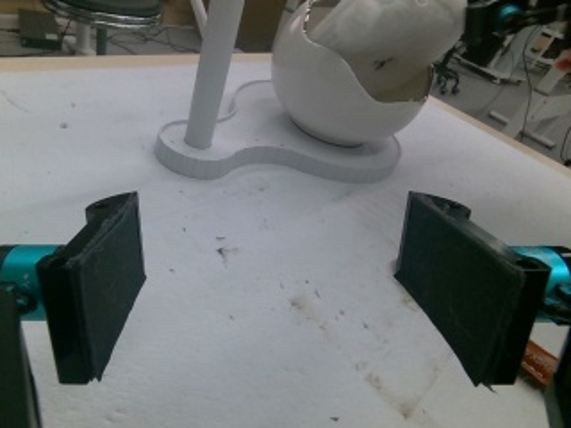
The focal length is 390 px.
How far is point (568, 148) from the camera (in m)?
2.770
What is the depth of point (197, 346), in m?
0.175
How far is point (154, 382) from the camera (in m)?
0.157
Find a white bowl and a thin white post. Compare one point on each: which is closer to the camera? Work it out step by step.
White bowl: at (336, 111), depth ~ 30.2 cm
Thin white post: at (209, 86), depth ~ 25.6 cm
Comparison: 25.6 < 30.2
Answer: thin white post
